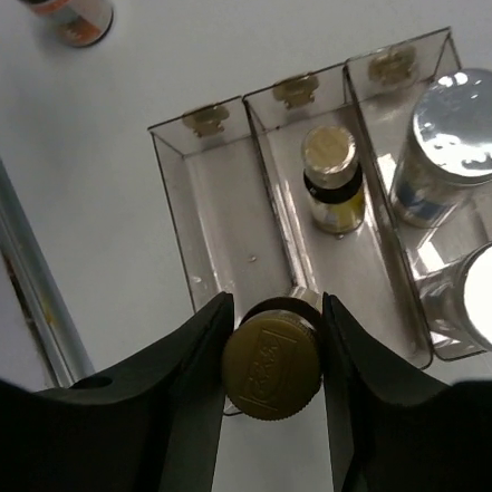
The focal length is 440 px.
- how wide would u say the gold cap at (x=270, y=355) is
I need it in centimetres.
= 2.5
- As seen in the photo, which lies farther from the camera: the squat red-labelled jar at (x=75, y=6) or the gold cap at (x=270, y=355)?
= squat red-labelled jar
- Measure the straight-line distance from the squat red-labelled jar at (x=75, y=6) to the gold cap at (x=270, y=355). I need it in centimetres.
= 41.5
